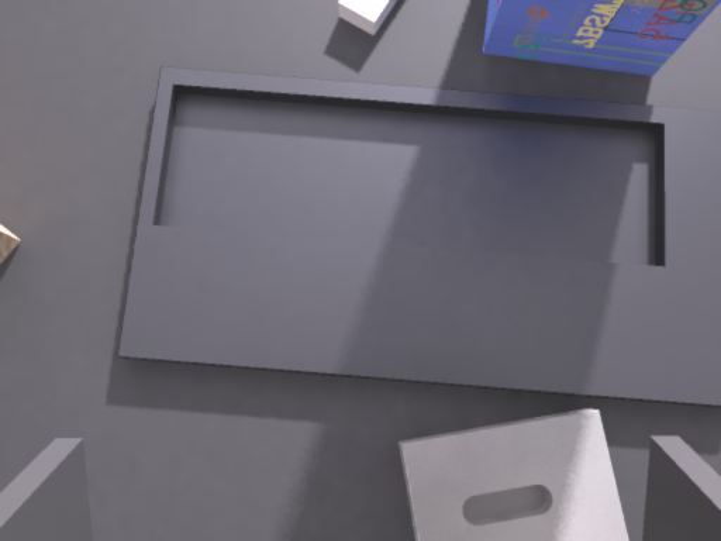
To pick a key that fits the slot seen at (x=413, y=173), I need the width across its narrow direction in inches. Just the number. 2.1
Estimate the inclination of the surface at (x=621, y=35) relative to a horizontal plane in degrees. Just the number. 90
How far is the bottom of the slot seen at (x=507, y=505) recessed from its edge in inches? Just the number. 0.3
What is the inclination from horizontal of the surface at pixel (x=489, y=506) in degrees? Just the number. 0
